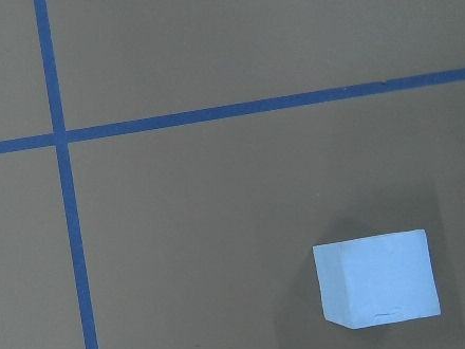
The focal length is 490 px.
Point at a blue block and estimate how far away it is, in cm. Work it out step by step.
Location: (376, 281)
Opposite edges: (320, 290), (431, 271)
Size in pixels = sqrt((431 - 320)^2 + (290 - 271)^2) = 113 px
Real size ≈ 7.9 cm
Depth = focal length * real size / size in pixels = 490 * 7.9 / 113 = 34.3 cm
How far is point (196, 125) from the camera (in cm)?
40.0
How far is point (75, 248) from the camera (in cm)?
39.6
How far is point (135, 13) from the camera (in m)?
0.404
